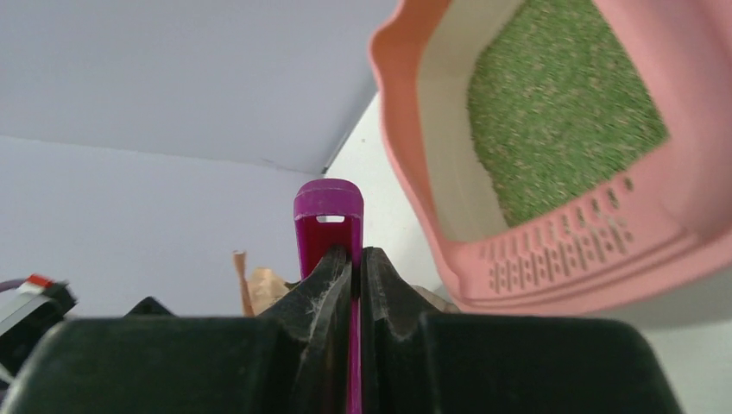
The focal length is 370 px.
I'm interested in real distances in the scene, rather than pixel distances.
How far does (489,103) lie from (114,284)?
839 millimetres

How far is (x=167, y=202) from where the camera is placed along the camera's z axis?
0.932 meters

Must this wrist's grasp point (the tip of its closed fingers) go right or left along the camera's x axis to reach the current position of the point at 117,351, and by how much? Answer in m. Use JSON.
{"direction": "left", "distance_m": 0.019}

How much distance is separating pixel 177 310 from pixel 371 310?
2.907 feet

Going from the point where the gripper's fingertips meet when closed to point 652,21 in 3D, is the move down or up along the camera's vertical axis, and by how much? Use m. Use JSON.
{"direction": "up", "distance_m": 0.113}

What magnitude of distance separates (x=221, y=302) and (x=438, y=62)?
0.723 m

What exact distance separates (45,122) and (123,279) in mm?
402

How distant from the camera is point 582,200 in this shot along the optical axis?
249 millimetres

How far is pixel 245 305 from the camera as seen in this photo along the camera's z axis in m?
0.503

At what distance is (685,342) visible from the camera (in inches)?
10.11

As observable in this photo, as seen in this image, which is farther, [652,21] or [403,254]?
[403,254]

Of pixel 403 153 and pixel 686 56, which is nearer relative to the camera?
pixel 686 56

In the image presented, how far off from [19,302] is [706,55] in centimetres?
43.2

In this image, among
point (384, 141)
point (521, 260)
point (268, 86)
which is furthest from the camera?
point (268, 86)

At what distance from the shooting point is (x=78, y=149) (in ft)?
2.946

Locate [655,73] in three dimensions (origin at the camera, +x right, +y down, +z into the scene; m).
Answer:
(0.151, -0.068, 0.189)

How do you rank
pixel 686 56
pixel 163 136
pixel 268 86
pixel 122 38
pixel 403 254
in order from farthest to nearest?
pixel 163 136 → pixel 268 86 → pixel 122 38 → pixel 403 254 → pixel 686 56

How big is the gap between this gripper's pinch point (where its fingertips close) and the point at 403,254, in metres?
0.485

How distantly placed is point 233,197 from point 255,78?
0.357m

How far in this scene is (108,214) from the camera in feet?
2.836

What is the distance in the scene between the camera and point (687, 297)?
0.849ft

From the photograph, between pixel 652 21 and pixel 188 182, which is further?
pixel 188 182

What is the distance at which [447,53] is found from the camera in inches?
18.75

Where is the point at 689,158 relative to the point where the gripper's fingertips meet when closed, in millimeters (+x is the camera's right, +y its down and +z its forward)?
(161, -41, 29)

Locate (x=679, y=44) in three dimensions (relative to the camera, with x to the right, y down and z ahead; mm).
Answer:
(158, -80, 184)

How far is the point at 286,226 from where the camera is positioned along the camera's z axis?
1.039m

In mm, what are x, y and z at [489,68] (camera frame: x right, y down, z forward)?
(158, -170, 461)
